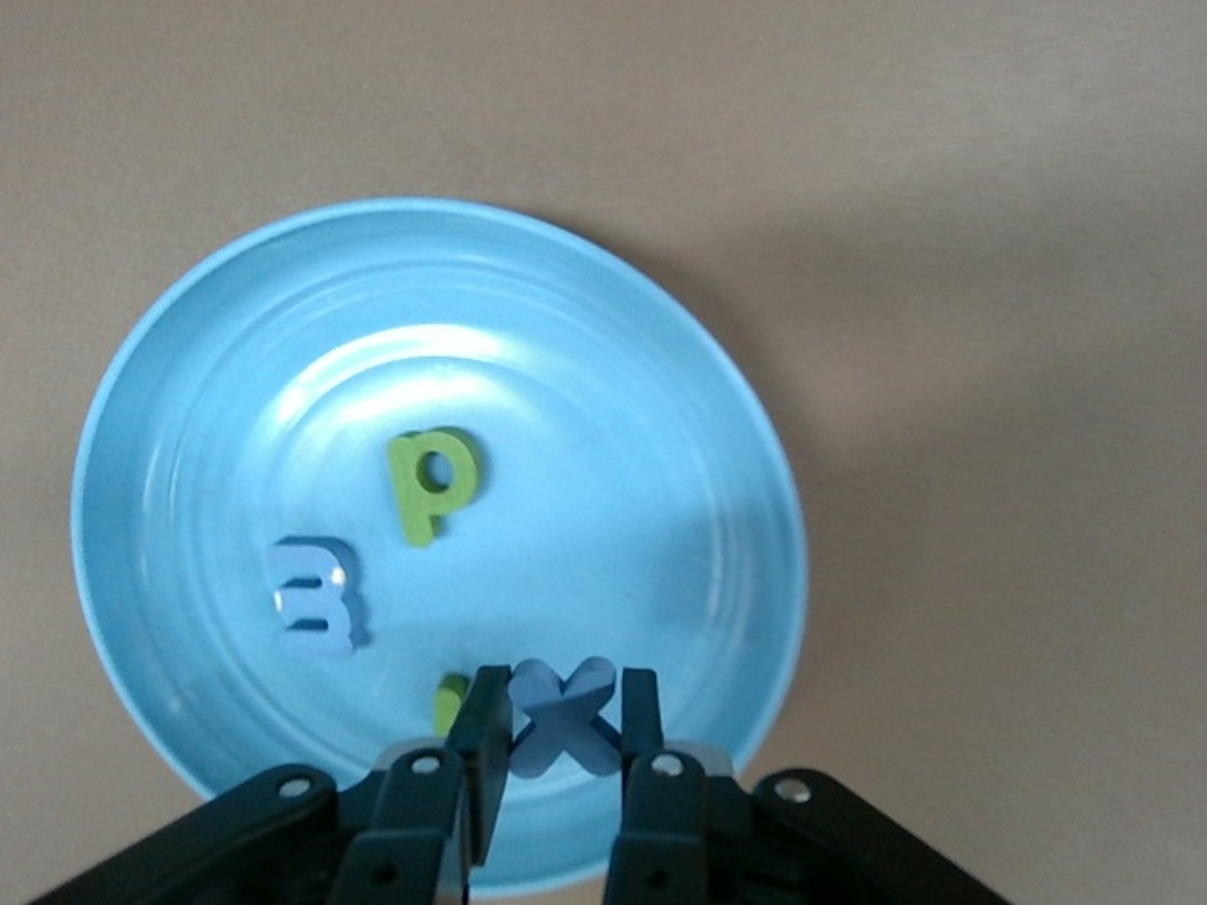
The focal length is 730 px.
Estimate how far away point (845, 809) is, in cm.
10.5
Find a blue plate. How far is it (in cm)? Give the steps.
Pixel: (630, 532)
Endpoints: (73, 509), (788, 470)
Size in the image = sqrt((788 - 73)^2 + (509 - 470)^2) = 716 px
True size: about 19.1 cm
Depth = focal length * true size / size in the image = 730 * 19.1 / 716 = 19.5 cm
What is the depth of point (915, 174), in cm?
19.1
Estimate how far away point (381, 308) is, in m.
0.199
